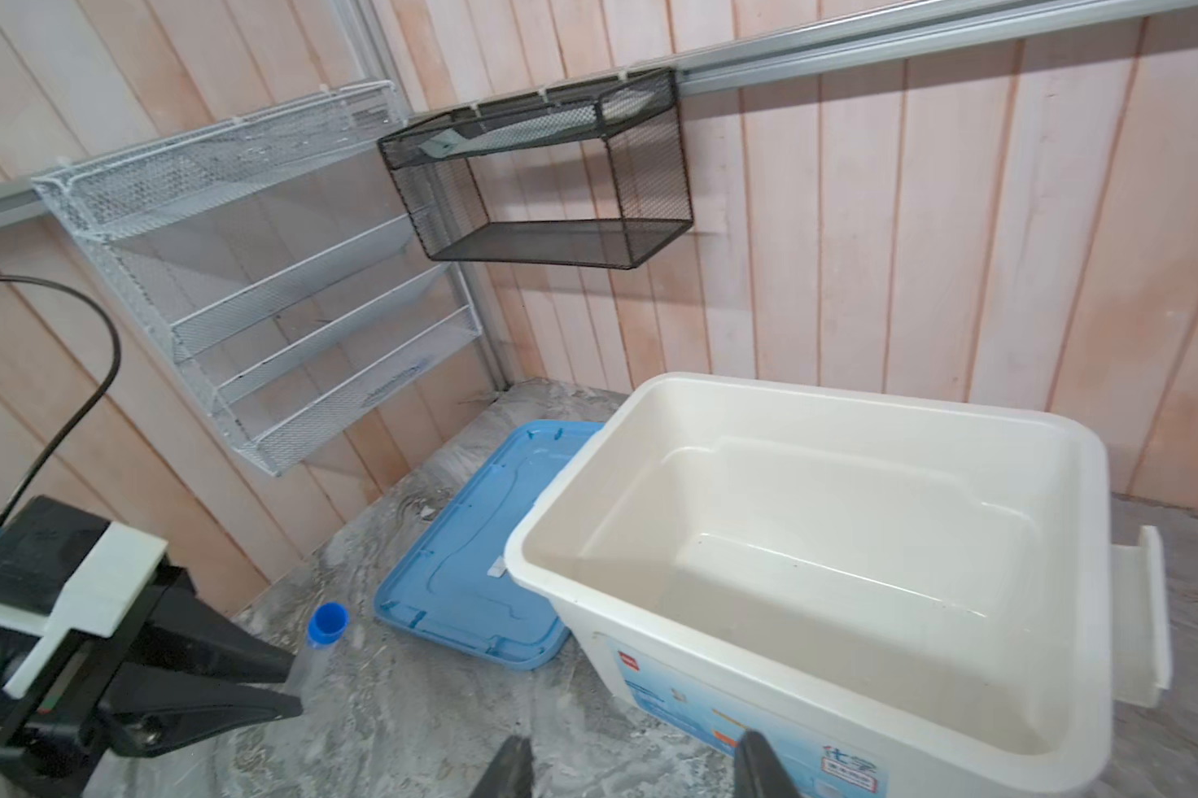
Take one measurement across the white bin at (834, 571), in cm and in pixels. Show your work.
True span ≈ 33.3 cm
Edges: (601, 430), (1112, 700)
Apparent span = √((1112 - 601)² + (700 - 430)²) = 578 px
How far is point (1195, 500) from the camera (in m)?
0.466
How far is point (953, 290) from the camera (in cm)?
49.2
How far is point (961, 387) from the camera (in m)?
0.532
